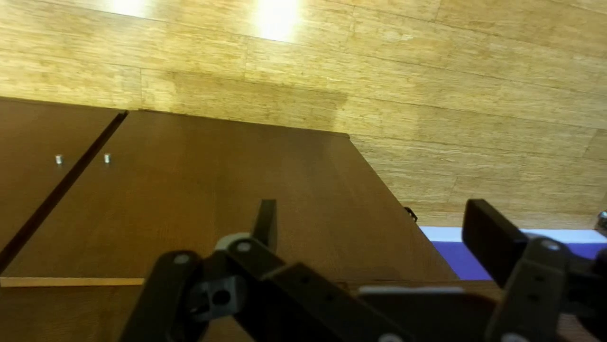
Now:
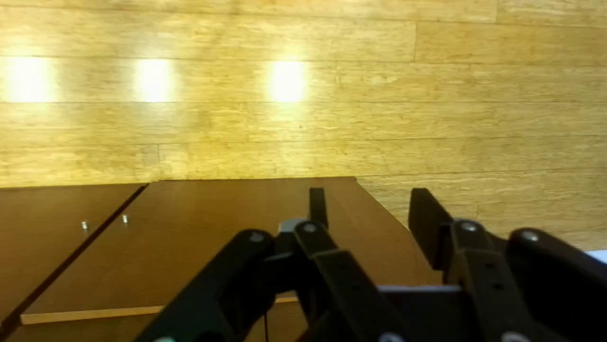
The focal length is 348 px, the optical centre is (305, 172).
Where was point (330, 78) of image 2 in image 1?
[344, 24]
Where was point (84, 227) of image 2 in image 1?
[58, 162]
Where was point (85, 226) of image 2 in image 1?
[59, 161]
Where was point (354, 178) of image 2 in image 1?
[348, 136]
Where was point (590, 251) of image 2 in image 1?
[540, 230]
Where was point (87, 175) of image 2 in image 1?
[53, 91]
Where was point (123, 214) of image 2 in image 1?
[104, 153]
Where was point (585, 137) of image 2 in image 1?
[571, 127]
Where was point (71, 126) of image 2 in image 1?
[37, 30]
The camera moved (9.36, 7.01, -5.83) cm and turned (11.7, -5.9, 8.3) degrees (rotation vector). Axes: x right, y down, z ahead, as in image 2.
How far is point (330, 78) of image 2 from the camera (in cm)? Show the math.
Match in image 1: (344, 24)
Lens distortion: small
Corrected for the turn = (344, 24) rotated by (-11.7, 5.9, -8.3) degrees = (361, 94)
Parallax in x = 361 - 330 = 31 px
Pixels from centre = 361 - 305 = 56 px
Depth = (focal length × move right - pixels from centre × move ahead) / parallax = (348 × 9.36 - 56 × (-5.83)) / 31 = (3257.28 - (-326.48)) / 31 = 3583.76 / 31 = 115.6 cm
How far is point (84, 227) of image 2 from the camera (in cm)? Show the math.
Match in image 1: (58, 162)
Lens distortion: small
Corrected for the turn = (58, 162) rotated by (-11.7, 5.9, -8.3) degrees = (109, 264)
Parallax in y = 264 - 227 = 37 px
Pixels from centre = 264 - 172 = 92 px
Depth = (focal length × move down - pixels from centre × move ahead) / parallax = (348 × 7.01 - 92 × (-5.83)) / 37 = (2439.48 - (-536.36)) / 37 = 2975.84 / 37 = 80.4 cm
